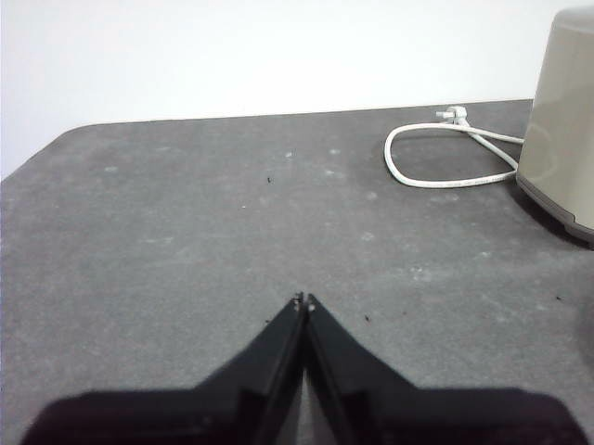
Q: How long would a straight line from the point at (557,49) to the point at (487,103) be? Use inches.
A: 17.3 in
Q: How long would a straight line from the point at (366,364) to the point at (341,349) be? Use inches.
A: 0.3 in
Q: How long would a straight line from the point at (287,299) to the point at (187,301) be? Use inches.
A: 3.1 in
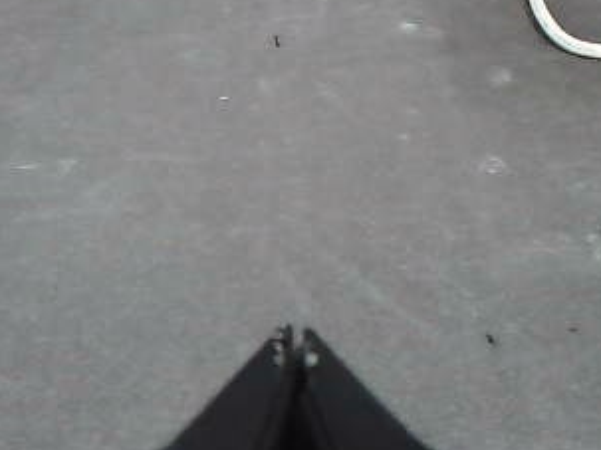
Q: How long would a straight line from the point at (340,119) to the point at (316,169) be? Use inches.
A: 1.8 in
Q: How long would a straight line from the point at (175,22) to the point at (554,36) be? Use inches.
A: 8.7 in
Q: How long would a straight line from the point at (492,153) to the point at (564,104) be? Use inches.
A: 2.3 in
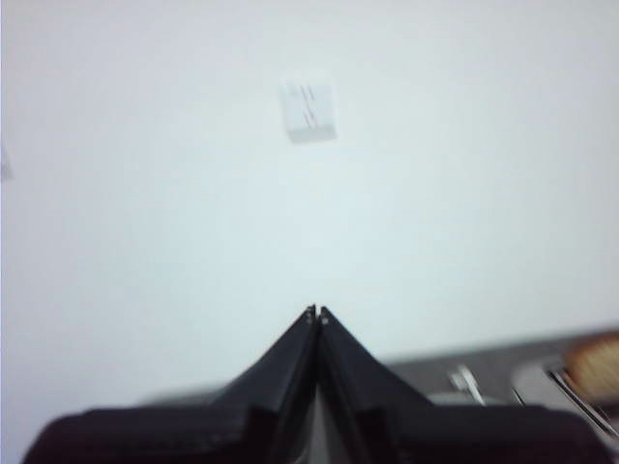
Q: How long would a straight line from the point at (466,43) to the point at (111,235) be? Use inches.
A: 29.1 in
Q: How long would a straight line from the point at (444,205) to the point at (559,287) be? Use inches.
A: 12.7 in
Q: How long would a straight line from the point at (45,66) to the point at (506,204) be? Use inches.
A: 34.6 in
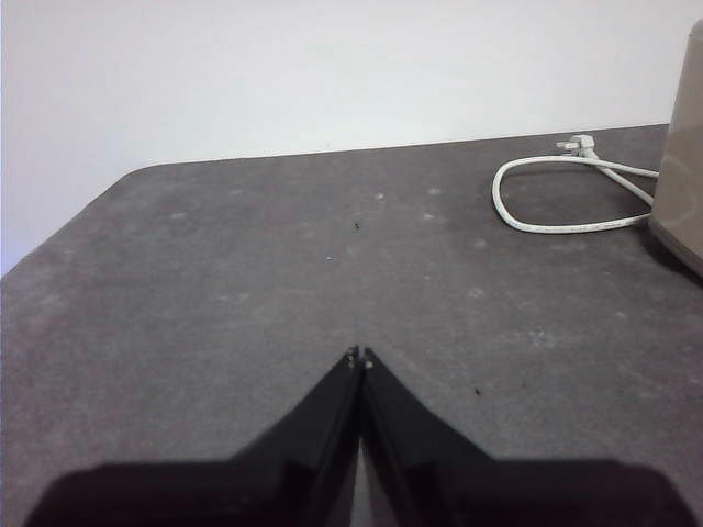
Q: How long would a straight line from the point at (588,292) to the point at (167,85) be? Use inches.
A: 24.6 in
Q: How long would a straight line from the point at (516,389) to the point at (458,484) be? Use inches.
A: 10.7 in
Q: How long would a straight line from the point at (283,267) to the point at (91,288) be? Use inches.
A: 6.8 in
